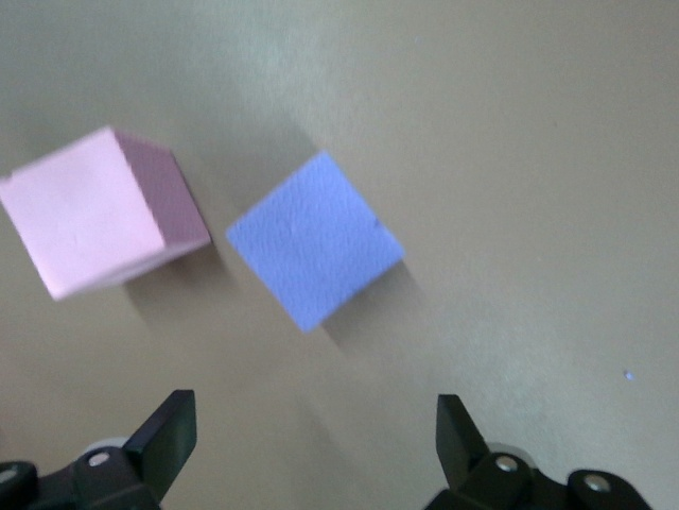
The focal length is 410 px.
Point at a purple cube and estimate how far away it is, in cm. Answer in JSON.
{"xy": [315, 238], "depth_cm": 18.5}
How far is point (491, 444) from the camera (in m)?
0.254
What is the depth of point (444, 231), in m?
0.242
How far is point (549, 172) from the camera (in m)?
0.236
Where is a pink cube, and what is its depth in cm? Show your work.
Pixel: (101, 207)
Endpoints: (26, 247), (180, 174)
Size in the image = sqrt((180 - 26)**2 + (247 - 174)**2) = 170 px
Real size ~ 8.3 cm
Distance = focal length * real size / size in the image = 410 * 8.3 / 170 = 20.0 cm
